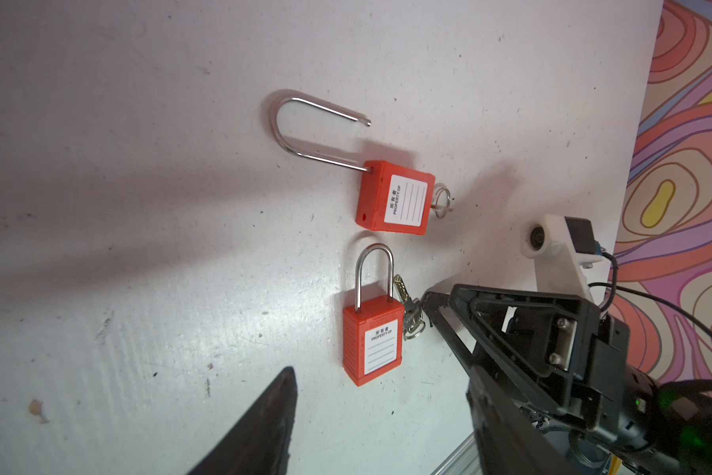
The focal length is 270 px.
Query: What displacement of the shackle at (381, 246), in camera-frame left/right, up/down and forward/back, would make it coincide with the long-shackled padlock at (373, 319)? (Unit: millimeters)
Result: 5 mm left, 43 mm down, 5 mm back.
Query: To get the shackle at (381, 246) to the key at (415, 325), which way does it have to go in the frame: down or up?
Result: Down.
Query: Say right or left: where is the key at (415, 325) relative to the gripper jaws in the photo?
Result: Right.
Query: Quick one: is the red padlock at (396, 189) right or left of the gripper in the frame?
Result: Right.
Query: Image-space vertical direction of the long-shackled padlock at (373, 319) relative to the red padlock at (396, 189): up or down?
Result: Down.
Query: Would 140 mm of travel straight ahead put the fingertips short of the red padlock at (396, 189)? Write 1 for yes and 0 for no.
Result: 0
